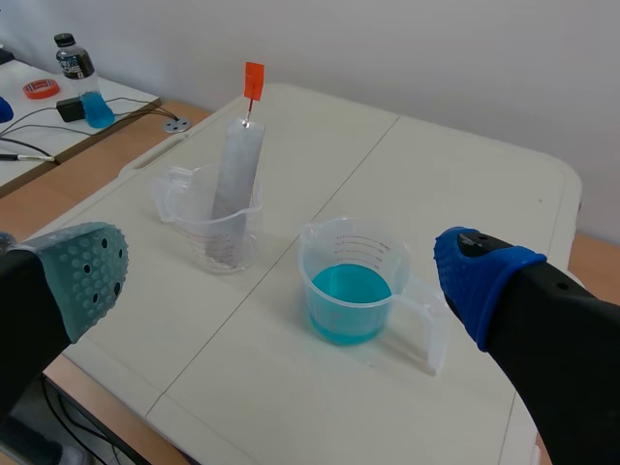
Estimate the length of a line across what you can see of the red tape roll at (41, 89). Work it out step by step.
Real size ~ 11.2 cm
Edge pixels: (22, 90), (59, 88)
Size in the image = sqrt((59 - 22)**2 + (90 - 88)**2) = 37 px
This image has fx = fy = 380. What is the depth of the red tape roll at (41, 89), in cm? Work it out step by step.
Distance from the camera = focal length * real size / size in the image = 380 * 11.2 / 37 = 115.0 cm
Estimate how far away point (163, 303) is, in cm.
38.7
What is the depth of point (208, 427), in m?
0.306
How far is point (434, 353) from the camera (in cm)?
33.5
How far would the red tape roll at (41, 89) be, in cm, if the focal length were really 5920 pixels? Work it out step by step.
Distance from the camera = focal length * real size / size in the image = 5920 * 11.2 / 37 = 1792.0 cm
